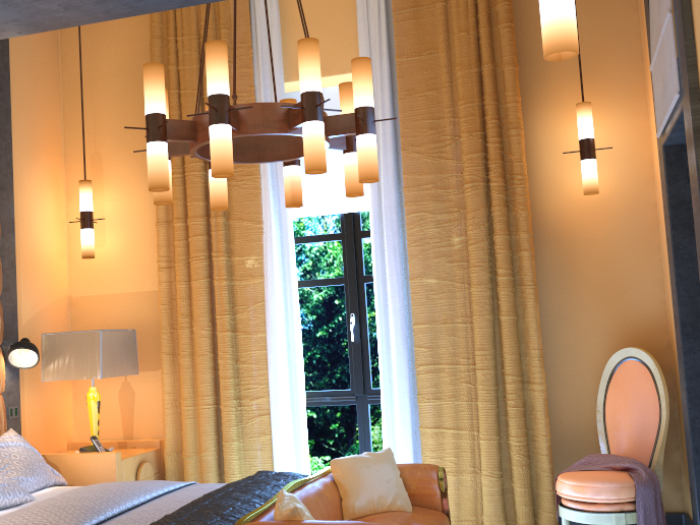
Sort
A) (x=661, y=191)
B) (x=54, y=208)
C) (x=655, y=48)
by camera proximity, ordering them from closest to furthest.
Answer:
(x=655, y=48) → (x=661, y=191) → (x=54, y=208)

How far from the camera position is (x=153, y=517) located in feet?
12.9

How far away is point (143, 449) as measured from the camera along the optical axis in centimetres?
589

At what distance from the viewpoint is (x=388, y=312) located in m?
5.63

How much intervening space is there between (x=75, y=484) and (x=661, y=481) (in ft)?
11.0

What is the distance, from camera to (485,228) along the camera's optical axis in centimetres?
540

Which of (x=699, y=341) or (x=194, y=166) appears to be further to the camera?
(x=194, y=166)

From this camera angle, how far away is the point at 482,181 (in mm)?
5414

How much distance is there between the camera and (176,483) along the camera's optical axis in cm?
479

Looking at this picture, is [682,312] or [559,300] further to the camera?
[559,300]

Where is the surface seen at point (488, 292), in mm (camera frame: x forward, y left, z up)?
(5362, -813, -176)

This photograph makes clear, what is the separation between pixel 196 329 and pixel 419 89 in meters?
2.07

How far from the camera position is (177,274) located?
5.83 meters

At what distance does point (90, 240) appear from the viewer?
5.99 m

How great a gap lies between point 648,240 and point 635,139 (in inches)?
23.7

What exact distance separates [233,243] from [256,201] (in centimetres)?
31

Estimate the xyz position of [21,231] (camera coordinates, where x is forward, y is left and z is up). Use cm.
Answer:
(575, 213, 20)

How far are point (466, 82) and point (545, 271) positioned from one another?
1228 millimetres

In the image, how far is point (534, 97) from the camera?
5592 millimetres

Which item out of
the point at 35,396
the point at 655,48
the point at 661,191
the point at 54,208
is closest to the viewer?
the point at 655,48

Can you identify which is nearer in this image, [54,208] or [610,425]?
[610,425]

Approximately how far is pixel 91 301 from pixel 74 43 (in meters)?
1.86

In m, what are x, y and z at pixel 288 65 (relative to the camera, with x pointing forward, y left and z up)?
(5.98, 0.41, 1.31)
